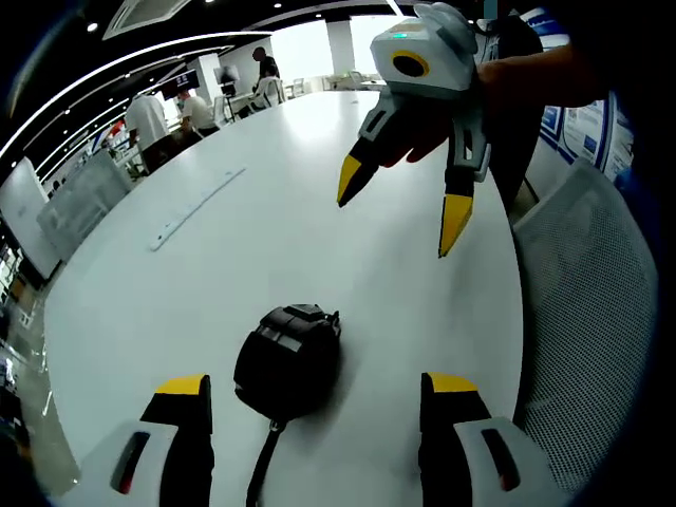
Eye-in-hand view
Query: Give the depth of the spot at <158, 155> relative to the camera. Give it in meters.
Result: around 2.221 m
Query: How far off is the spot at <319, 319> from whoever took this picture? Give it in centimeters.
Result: around 15.8 cm
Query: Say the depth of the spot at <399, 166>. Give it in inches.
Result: around 15.8 in
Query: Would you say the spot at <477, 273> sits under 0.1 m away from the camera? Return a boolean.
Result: false
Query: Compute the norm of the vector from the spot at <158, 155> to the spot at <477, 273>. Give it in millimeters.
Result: around 3571 mm
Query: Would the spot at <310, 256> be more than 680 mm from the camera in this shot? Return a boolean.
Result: false
